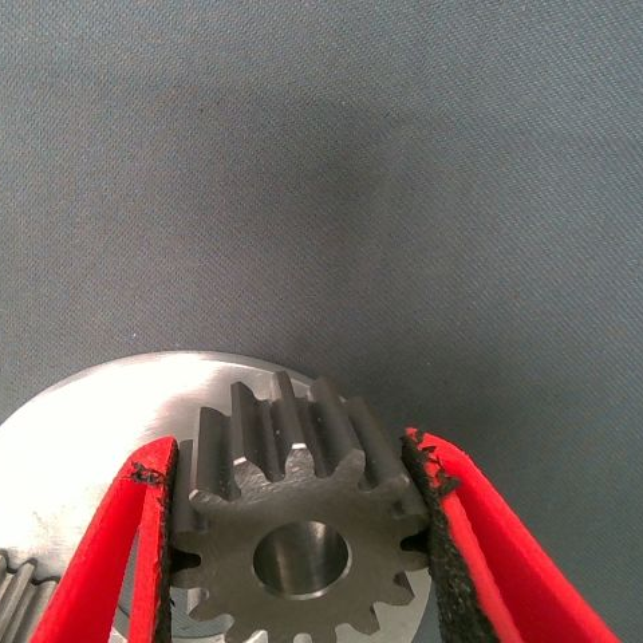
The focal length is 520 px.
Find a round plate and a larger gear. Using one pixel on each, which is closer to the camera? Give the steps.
Round plate: pixel (24, 498), depth ≈ 13.8 cm
Larger gear: pixel (299, 509), depth ≈ 7.6 cm
Depths: 7.6 < 13.8
Closer: larger gear
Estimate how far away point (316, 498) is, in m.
0.08
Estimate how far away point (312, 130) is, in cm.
12.4
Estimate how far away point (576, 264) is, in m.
0.14
